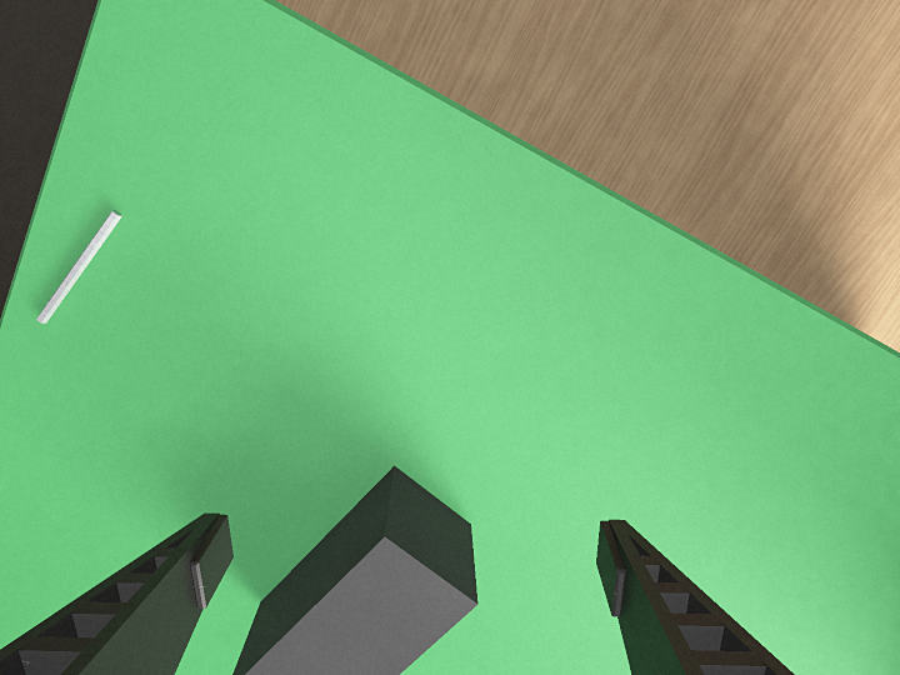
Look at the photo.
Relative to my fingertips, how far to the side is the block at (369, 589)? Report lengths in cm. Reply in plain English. It comes to 2.2 cm to the left.
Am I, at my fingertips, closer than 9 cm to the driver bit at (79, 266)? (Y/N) N
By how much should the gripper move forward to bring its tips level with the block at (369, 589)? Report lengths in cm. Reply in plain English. Approximately 6.7 cm.
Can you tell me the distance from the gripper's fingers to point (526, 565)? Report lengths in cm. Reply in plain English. It's 16.0 cm.
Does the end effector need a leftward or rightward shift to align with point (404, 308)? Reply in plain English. Left, that's it.
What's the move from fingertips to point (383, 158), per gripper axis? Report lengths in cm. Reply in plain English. It's 1.9 cm to the left, 6.9 cm up and 11.6 cm forward.
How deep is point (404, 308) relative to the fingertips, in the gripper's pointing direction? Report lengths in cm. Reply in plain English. Approximately 11.6 cm.
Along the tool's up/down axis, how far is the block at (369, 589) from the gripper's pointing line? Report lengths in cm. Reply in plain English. 7.4 cm down.
